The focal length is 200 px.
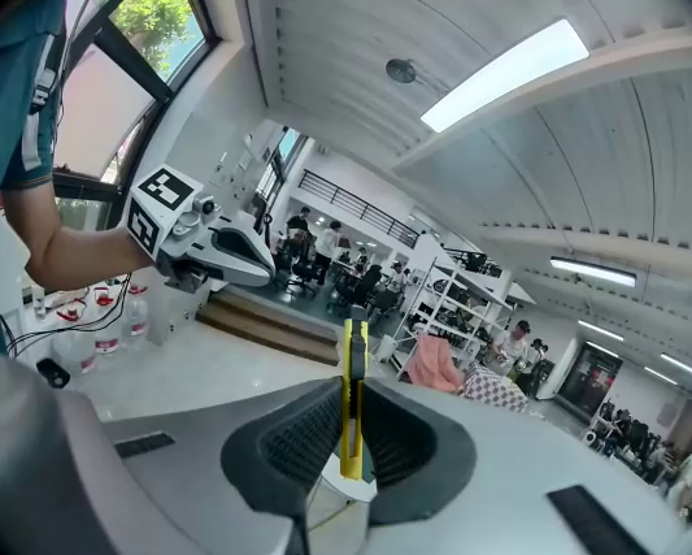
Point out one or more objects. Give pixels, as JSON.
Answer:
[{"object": "knife", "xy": [349, 393]}]

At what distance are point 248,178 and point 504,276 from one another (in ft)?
25.86

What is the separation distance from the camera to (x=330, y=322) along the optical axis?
180.87 inches

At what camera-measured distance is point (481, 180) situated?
10.187ft

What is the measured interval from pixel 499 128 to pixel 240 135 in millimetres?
3344

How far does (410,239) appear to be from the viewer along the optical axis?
8.61 meters

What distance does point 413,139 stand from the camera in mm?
3075

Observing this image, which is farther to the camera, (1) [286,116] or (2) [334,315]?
(2) [334,315]

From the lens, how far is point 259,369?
263.4cm

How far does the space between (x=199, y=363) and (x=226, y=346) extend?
24.59 inches

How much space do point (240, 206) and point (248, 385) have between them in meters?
2.88

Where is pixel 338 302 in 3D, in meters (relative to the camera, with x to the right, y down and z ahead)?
(-0.246, 0.777, 6.106)

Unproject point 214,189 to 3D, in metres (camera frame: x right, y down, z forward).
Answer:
(-1.584, -1.076, 2.016)

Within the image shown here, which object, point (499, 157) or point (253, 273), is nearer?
point (253, 273)

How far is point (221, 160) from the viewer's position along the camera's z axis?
1.84 metres

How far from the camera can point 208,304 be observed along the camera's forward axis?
3.29 meters

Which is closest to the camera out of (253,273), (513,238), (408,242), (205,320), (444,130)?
(253,273)

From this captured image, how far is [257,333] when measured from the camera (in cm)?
328.0
